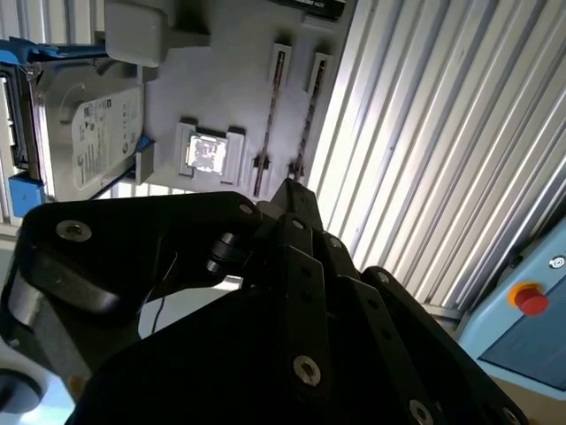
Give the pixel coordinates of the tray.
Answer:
(222, 80)

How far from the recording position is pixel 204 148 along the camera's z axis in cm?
33.7

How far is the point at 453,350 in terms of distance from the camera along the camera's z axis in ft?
0.300

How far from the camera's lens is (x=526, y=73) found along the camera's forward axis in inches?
12.73

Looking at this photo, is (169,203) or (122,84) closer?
(169,203)

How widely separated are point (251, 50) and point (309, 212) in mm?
222

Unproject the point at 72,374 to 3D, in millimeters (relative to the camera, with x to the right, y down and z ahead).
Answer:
(-39, 30, 64)

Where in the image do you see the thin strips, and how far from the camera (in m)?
[271, 107], 0.331 m

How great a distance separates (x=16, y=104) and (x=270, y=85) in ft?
0.649

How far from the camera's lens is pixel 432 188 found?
0.376m

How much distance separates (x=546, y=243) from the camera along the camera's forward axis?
36.5 cm

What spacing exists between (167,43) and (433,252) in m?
0.360

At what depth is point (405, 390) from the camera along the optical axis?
0.066 m

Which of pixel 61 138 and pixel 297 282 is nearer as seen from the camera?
pixel 297 282

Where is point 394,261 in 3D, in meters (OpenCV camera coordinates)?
(0.135, 0.060, 0.420)

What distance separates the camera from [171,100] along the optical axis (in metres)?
0.328

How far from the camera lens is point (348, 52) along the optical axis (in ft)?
1.038

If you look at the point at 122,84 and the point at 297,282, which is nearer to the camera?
the point at 297,282

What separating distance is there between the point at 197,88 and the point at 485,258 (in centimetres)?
37.8
